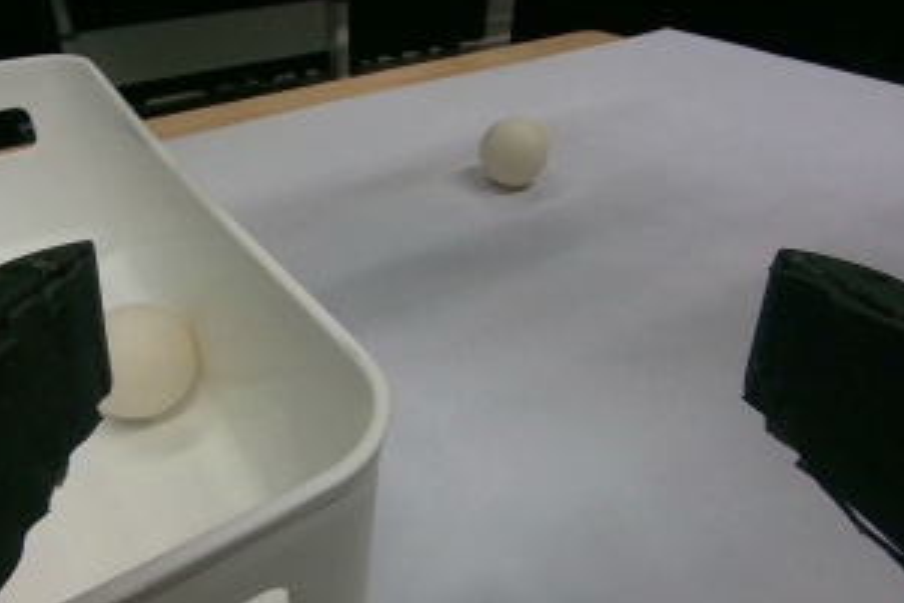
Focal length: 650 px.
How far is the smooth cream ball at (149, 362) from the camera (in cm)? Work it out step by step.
Physical size: about 4.0 cm
Endpoints: (146, 417), (154, 306)
Apparent size = sqrt((154 - 146)^2 + (417 - 306)^2) = 111 px
Depth = focal length * physical size / apparent size = 650 * 4.0 / 111 = 23.4 cm
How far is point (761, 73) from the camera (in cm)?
57.8
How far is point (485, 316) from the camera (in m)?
0.290
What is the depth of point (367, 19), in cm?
240.2
